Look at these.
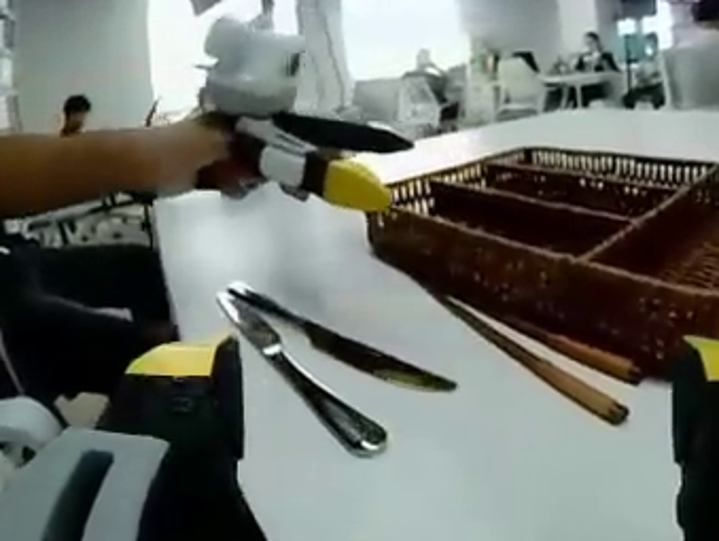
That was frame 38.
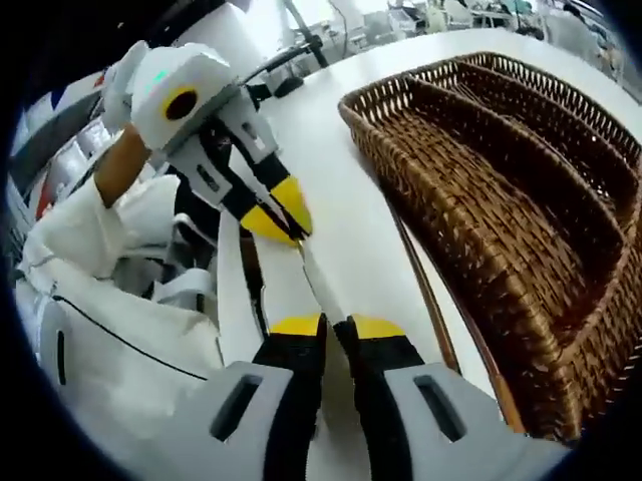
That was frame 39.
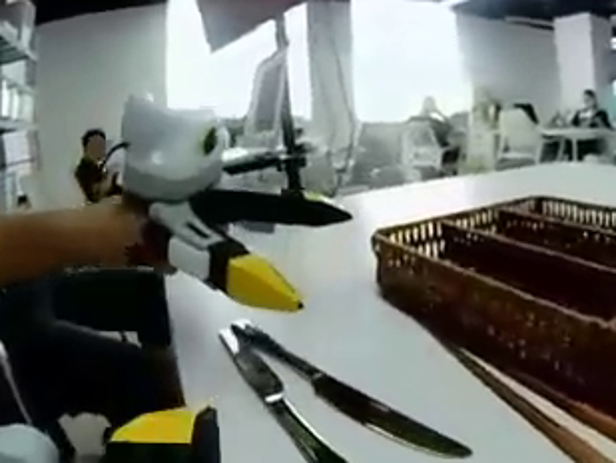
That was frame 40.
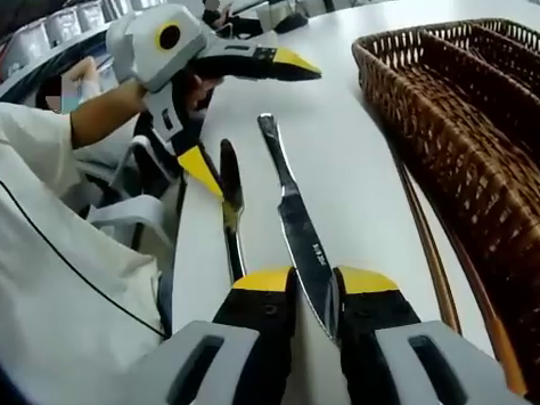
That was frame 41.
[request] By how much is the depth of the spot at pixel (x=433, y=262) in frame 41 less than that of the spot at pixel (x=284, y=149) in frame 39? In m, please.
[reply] 0.180
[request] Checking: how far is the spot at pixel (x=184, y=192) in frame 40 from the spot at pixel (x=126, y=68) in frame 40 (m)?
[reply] 4.625
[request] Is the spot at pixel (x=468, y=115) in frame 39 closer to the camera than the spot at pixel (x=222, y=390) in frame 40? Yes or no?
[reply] yes
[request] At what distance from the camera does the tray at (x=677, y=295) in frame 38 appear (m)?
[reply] 0.168
